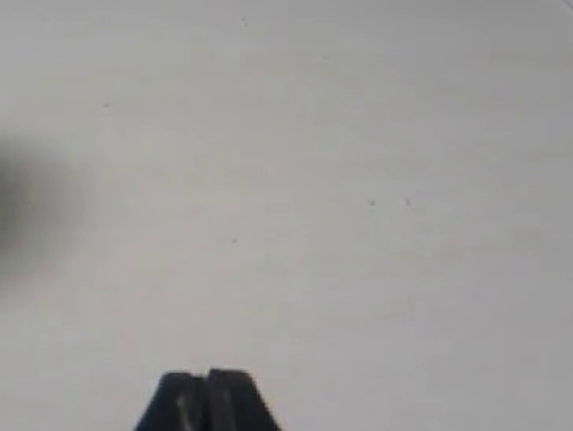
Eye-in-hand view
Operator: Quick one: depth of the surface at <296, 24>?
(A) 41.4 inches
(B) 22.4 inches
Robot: (B)
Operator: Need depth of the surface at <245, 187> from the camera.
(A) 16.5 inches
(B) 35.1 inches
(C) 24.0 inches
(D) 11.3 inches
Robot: (A)
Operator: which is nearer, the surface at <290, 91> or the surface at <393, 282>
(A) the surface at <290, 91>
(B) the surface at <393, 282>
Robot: (B)
